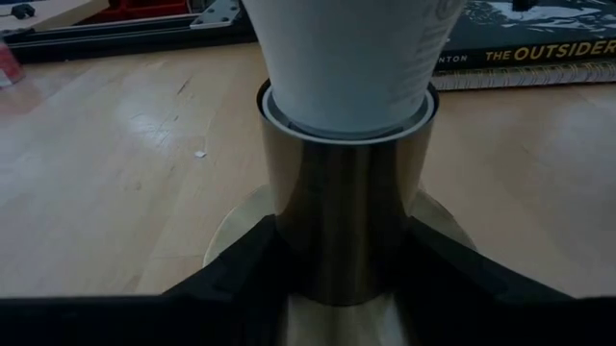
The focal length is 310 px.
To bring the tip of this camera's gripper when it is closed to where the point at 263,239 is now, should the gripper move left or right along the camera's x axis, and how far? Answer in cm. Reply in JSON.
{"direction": "left", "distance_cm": 2.3}

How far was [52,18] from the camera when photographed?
0.550 m

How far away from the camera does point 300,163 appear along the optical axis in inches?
2.53

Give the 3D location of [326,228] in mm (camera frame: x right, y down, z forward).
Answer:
(4, 13, 74)

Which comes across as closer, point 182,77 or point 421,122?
point 421,122

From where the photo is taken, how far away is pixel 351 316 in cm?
9.4

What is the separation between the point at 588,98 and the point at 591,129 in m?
0.041

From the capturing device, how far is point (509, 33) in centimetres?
23.1

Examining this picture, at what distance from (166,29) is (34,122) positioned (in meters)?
0.175

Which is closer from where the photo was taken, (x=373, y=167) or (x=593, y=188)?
(x=373, y=167)

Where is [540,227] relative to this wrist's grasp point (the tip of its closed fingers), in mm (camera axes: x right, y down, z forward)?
(85, 3, 18)

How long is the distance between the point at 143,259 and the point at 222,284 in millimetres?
90

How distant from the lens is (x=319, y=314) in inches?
3.78

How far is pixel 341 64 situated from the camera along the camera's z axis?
51mm

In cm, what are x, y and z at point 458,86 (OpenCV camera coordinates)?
(10.6, -6.4, 22.2)

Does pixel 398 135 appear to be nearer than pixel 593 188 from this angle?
Yes

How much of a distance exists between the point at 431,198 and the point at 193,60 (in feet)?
0.926

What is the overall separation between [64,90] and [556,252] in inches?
15.02

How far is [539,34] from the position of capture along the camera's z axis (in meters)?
0.225

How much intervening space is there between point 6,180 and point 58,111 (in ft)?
0.307

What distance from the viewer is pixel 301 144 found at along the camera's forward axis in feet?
0.200

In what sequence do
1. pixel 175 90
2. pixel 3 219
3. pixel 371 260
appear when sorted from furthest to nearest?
pixel 175 90
pixel 3 219
pixel 371 260

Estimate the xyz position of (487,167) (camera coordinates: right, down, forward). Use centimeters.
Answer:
(9.0, -0.4, 15.8)

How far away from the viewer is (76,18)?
60.3 cm

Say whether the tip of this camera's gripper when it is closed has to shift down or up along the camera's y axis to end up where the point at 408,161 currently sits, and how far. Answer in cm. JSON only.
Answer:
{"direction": "up", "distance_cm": 2.2}

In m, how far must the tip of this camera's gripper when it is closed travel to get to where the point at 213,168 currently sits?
0.096

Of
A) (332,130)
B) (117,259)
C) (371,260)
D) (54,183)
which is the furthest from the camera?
(54,183)
